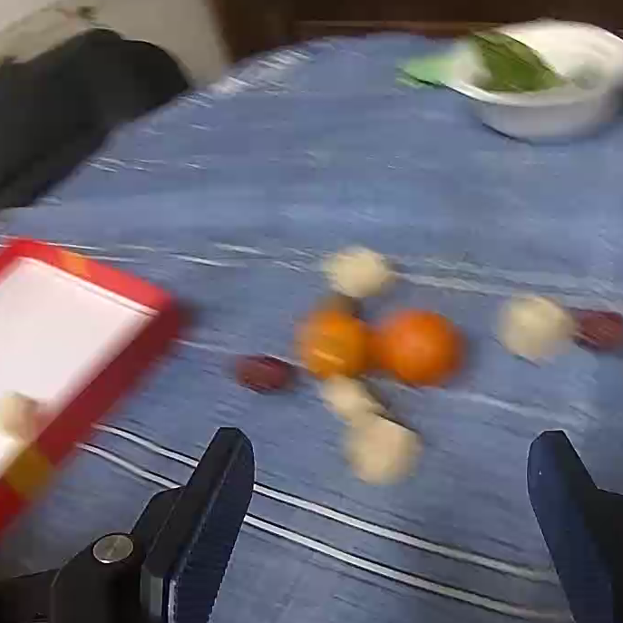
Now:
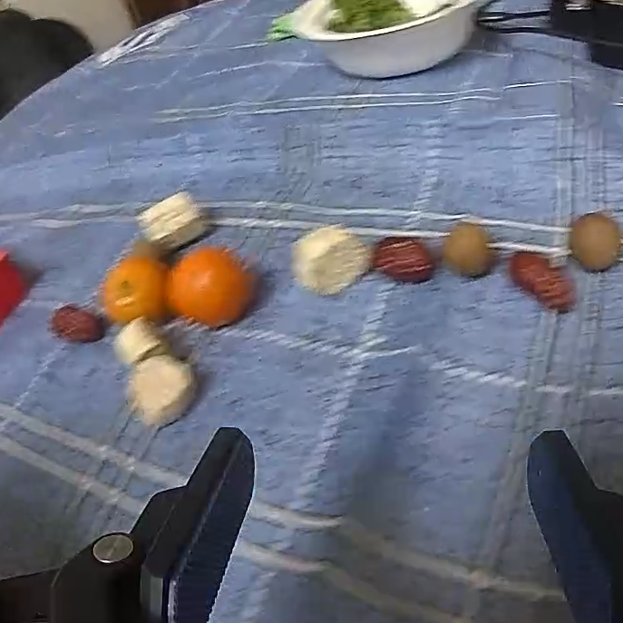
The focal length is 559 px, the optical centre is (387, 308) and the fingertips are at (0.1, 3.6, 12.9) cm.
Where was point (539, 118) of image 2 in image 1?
out of view
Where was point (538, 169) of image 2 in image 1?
out of view
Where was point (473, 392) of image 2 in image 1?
out of view
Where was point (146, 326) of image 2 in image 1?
[354, 385]
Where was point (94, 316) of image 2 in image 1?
[289, 368]
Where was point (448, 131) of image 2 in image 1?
[614, 204]
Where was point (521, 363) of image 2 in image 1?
out of view
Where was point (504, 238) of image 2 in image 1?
out of view
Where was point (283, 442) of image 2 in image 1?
[513, 502]
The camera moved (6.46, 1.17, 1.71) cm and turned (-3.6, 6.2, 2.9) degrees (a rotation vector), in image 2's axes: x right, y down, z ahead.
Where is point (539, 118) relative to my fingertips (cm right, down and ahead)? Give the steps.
In image 1: out of view, so can't triangulate
Depth by eye ≈ 26.3 cm
Right of the camera ≈ 7.6 cm
Down from the camera ≈ -9.6 cm
From the fingertips = (right, down, depth) − fingertips = (7.6, -9.6, 26.3) − (0.1, 3.6, 12.9) = (7.5, -13.2, 13.4) cm
Is that point where the fingertips would close? no
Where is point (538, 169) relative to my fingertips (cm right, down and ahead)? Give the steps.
In image 1: out of view, so can't triangulate
Depth by eye ≈ 26.3 cm
Right of the camera ≈ 7.4 cm
Down from the camera ≈ -6.9 cm
From the fingertips = (right, down, depth) − fingertips = (7.4, -6.9, 26.3) − (0.1, 3.6, 12.9) = (7.3, -10.5, 13.4) cm
Is that point where the fingertips would close? no
